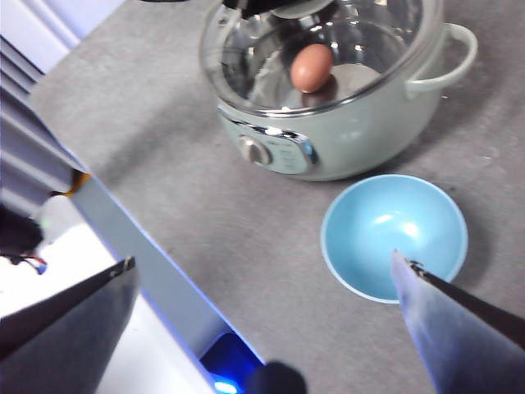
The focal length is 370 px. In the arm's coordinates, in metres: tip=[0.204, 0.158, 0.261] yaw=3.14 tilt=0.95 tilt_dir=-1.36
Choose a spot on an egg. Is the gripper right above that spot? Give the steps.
Egg: pixel (312, 67)
Where the gripper would land: (342, 362)
Offset right in the image ≈ 0.006 m (as if seen from straight overhead; perspective puts the point's pixel left of the landing spot)
Offset up in the image ≈ 0.283 m
Image right, in the arm's axes = (cos(yaw), sin(yaw)) = (cos(3.14), sin(3.14)) = (-1.000, 0.002)
Image up, in the arm's axes = (-sin(yaw), cos(yaw)) = (-0.002, -1.000)
Move = offset right × image right + offset up × image up = 0.006 × (-1.000, 0.002) + 0.283 × (-0.002, -1.000) = (-0.007, -0.283) m
Target = tip + move = (0.204, 0.158) + (-0.007, -0.283) = (0.197, -0.125) m
Length of the move = √((-0.007)² + (-0.283)²) = 0.283 m
Lined up (within 0.02 m)? 0.283 ≥ 0.02, so no
